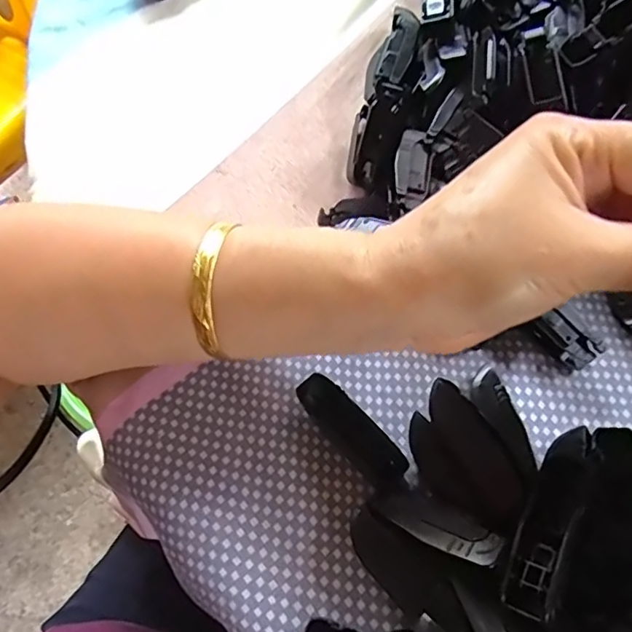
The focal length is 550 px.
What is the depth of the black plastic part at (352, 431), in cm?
23.6
